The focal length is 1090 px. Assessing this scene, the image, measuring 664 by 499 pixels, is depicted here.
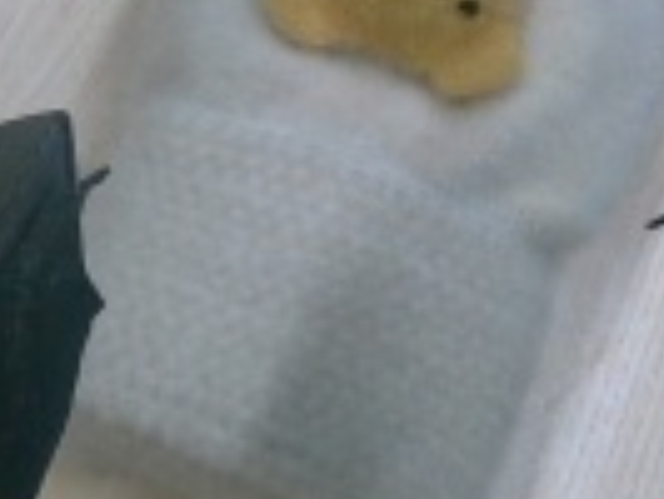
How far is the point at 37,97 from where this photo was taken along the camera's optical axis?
203 mm

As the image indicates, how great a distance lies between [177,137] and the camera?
16.2 cm

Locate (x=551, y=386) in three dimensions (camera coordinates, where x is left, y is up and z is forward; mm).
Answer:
(-41, -25, 203)

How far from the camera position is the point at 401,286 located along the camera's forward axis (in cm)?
16.1

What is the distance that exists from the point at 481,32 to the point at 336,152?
1.14 inches

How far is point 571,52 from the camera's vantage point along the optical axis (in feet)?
0.568

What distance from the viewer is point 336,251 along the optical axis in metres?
0.159

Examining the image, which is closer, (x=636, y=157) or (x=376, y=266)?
(x=376, y=266)

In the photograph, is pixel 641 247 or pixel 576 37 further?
pixel 641 247

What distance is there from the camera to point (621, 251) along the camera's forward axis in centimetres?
21.4

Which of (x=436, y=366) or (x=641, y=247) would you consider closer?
(x=436, y=366)

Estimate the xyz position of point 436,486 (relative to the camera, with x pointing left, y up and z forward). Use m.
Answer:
(-0.016, -0.036, 0.165)

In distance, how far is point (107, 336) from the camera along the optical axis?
0.155m

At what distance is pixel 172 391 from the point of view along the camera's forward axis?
15.4cm

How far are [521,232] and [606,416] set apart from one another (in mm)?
52

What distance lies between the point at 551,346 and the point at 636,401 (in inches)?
0.74

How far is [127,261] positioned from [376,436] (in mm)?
44

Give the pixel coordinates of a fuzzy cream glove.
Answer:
[391,187]
